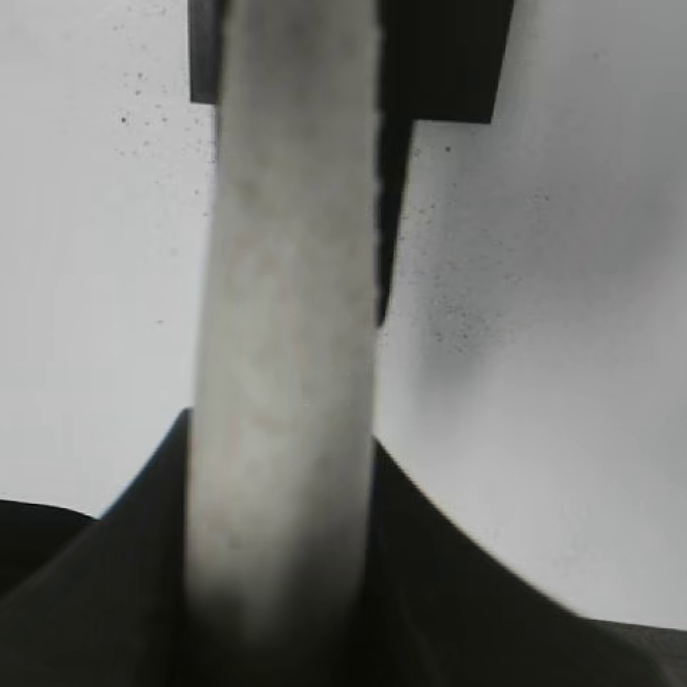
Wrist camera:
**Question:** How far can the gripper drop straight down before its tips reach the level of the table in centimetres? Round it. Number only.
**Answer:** 10

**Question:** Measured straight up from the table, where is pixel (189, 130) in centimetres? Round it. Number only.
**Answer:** 0

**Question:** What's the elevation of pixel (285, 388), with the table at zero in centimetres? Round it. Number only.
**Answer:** 13

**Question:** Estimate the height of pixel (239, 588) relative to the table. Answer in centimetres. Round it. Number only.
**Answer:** 14

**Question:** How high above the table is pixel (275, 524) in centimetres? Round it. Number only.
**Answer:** 14

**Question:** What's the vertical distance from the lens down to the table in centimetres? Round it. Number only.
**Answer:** 19

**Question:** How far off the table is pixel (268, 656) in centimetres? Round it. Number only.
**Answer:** 14

